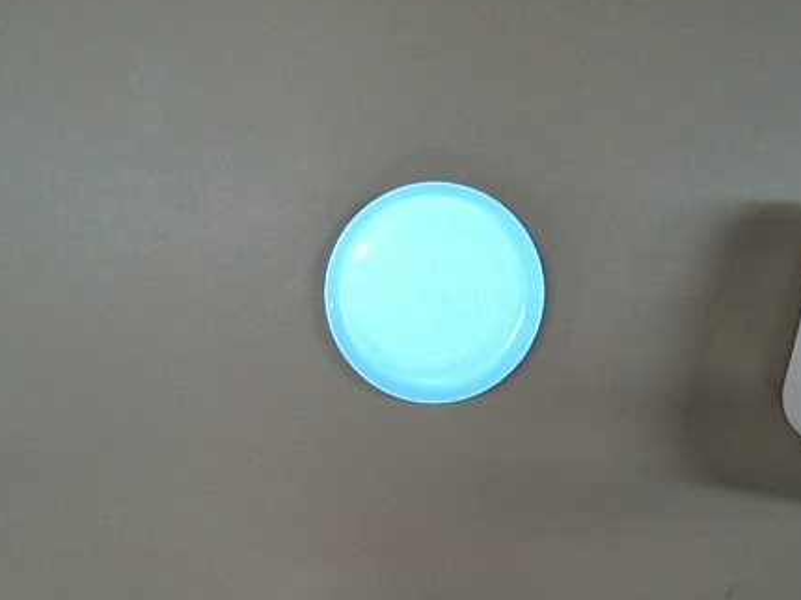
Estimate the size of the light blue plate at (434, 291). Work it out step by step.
Real size ≈ 18.6 cm
Opposite edges: (434, 181), (434, 403)
Size in pixels = 403 − 181 = 222 px
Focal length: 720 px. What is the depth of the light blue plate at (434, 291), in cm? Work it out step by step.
Distance from the camera = focal length × real size ÷ size in pixels = 720 × 18.6 ÷ 222 = 60.3 cm
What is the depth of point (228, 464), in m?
0.651
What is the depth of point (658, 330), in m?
0.635
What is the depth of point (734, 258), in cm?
62.5
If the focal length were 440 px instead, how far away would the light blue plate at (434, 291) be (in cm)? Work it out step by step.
Distance from the camera = focal length × real size ÷ size in pixels = 440 × 18.6 ÷ 222 = 36.9 cm
